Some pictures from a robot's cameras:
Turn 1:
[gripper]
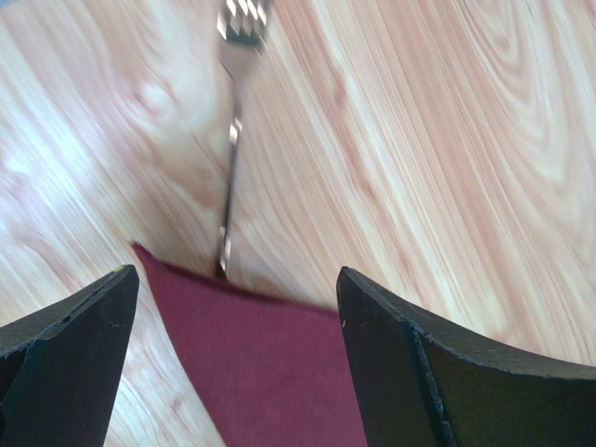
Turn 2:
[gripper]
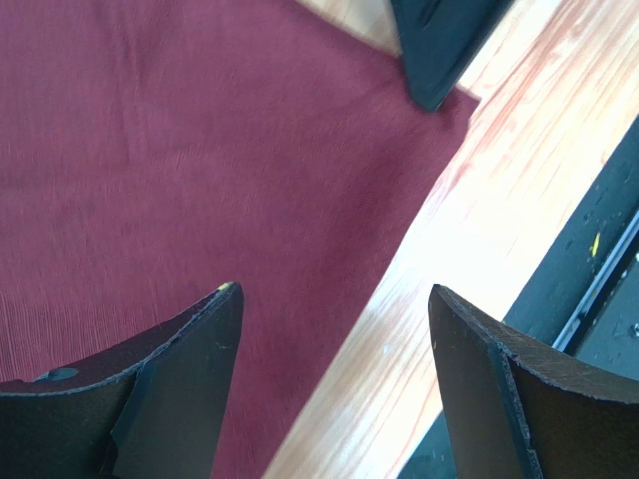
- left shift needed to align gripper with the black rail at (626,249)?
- No
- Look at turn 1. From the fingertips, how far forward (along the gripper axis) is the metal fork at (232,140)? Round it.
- 4 inches
